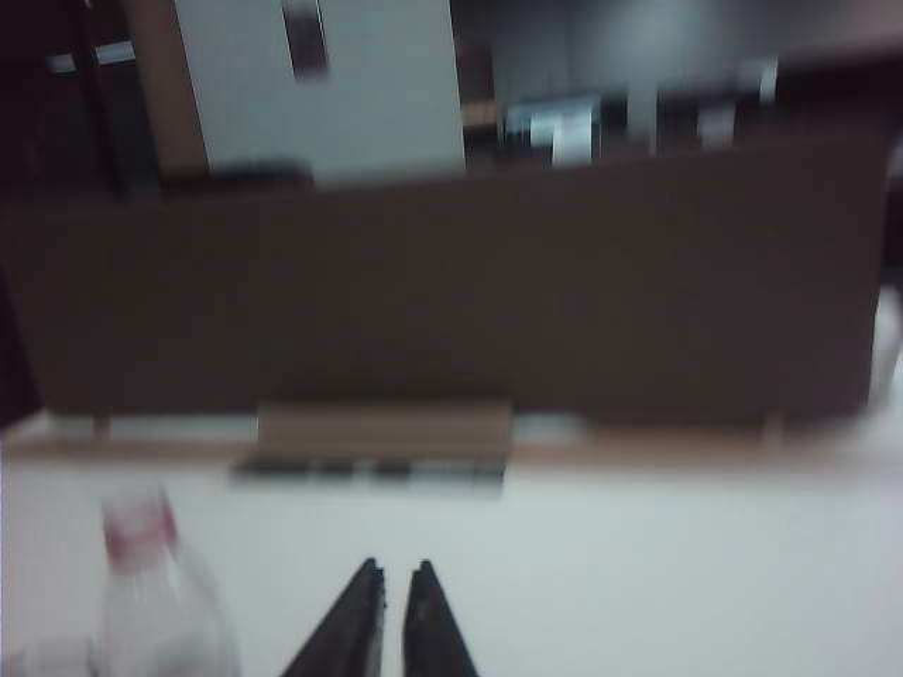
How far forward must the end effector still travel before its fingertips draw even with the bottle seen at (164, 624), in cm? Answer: 12.4 cm
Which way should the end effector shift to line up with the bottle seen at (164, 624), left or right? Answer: left
